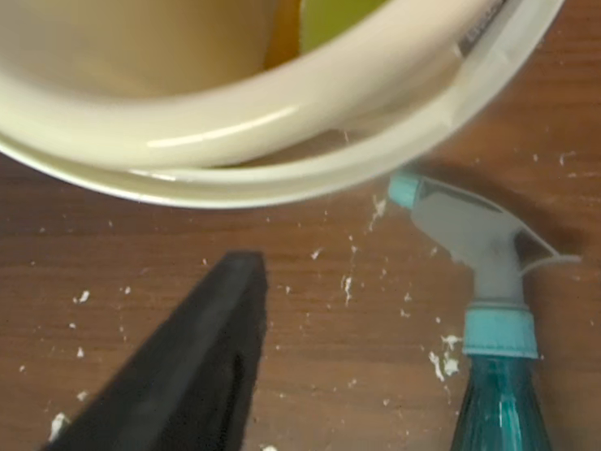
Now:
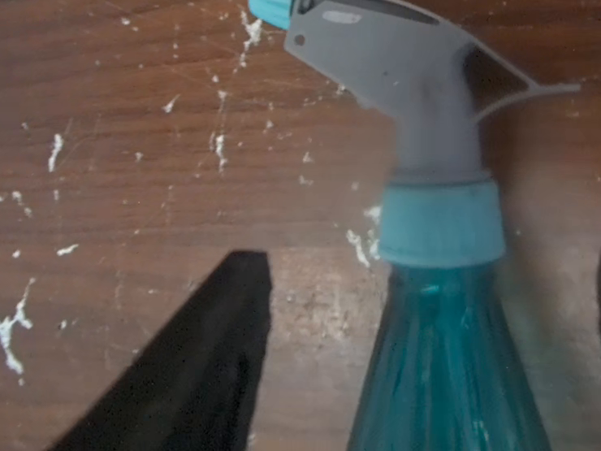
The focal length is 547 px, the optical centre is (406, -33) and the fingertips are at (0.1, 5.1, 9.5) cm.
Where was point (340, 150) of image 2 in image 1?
[430, 293]
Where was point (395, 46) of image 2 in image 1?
[477, 222]
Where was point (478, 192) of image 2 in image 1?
[524, 315]
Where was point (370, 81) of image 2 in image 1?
[460, 243]
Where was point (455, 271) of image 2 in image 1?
[512, 360]
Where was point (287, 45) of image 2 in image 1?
[411, 217]
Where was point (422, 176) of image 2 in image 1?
[492, 302]
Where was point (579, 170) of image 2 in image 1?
[580, 316]
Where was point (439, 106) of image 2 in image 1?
[502, 261]
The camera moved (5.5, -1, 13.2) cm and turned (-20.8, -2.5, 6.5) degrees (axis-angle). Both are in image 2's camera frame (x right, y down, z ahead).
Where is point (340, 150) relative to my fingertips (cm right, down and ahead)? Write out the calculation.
Same point in image 1: (430, 293)
Lens distortion: small
With the camera's turn undone = (430, 293) rotated by (20.8, 2.5, -6.5) degrees = (471, 59)
Disparity in x = 471 - 340 = 131 px
Pixels from centre = 471 - 406 = 65 px
Depth = (focal length * move right - pixels from centre * move ahead) / disparity = (547 * 5.5 - 65 * 13.2) / 131 = (3008.5 - 858) / 131 = 2150.5 / 131 = 16.4 cm
Right of the camera ~ -2.0 cm
Down from the camera ~ 5.1 cm
Offset = (right, down, depth) - fingertips = (-2.0, 5.1, 16.4) - (0.1, 5.1, 9.5) = (-2.1, 0.0, 6.9) cm
Between the fingers? no
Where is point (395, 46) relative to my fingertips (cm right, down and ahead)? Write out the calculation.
Same point in image 1: (477, 222)
Lens distortion: small
With the camera's turn undone = (477, 222) rotated by (20.8, 2.5, -6.5) degrees = (510, -1)
Disparity in x = 510 - 395 = 115 px
Pixels from centre = 510 - 406 = 104 px
Depth = (focal length * move right - pixels from centre * move ahead) / disparity = (547 * 5.5 - 104 * 13.2) / 115 = (3008.5 - 1372.8) / 115 = 1635.7 / 115 = 14.2 cm
Right of the camera ~ -0.3 cm
Down from the camera ~ 1.9 cm
Offset = (right, down, depth) - fingertips = (-0.3, 1.9, 14.2) - (0.1, 5.1, 9.5) = (-0.4, -3.2, 4.7) cm
Between the fingers? no
